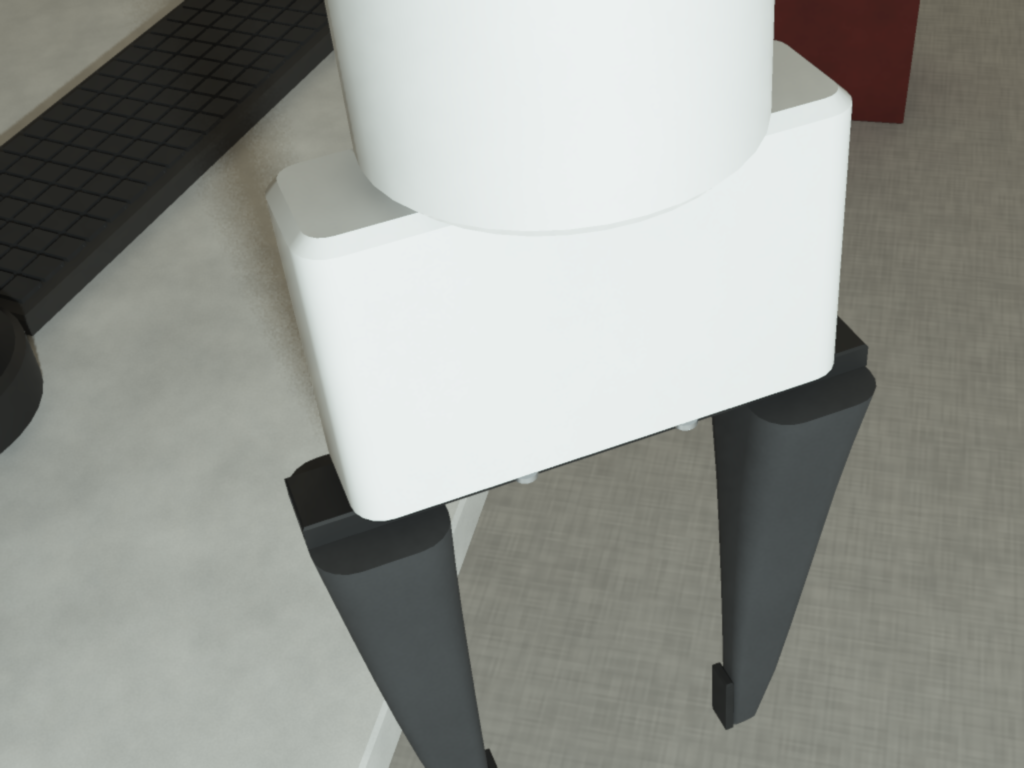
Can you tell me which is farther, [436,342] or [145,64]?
[145,64]

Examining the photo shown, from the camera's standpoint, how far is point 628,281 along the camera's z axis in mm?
237

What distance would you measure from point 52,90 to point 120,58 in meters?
0.05

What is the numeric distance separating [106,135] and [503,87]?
2.277 feet

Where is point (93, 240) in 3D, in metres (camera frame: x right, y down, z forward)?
(-0.233, -0.080, 0.753)

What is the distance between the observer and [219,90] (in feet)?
2.82

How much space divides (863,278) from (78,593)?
127.0 cm

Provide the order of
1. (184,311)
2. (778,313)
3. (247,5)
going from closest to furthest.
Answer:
(778,313) → (184,311) → (247,5)

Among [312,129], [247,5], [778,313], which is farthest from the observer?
[247,5]

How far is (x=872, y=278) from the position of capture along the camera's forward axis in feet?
5.47

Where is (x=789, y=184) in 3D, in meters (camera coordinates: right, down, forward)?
(0.049, -0.035, 0.237)

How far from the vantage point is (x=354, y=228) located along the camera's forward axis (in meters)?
0.21

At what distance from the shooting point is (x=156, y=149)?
2.675 ft

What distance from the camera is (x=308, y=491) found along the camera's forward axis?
0.859ft

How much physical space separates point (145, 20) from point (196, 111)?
17.2 cm

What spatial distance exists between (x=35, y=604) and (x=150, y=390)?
13.5cm

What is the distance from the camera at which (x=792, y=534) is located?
304mm

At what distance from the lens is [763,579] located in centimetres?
31.3

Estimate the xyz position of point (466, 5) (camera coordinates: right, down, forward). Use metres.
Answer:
(-0.006, -0.051, 0.182)

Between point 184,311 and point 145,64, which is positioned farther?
point 145,64

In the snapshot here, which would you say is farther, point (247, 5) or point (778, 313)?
point (247, 5)

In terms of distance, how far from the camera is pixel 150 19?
3.195ft
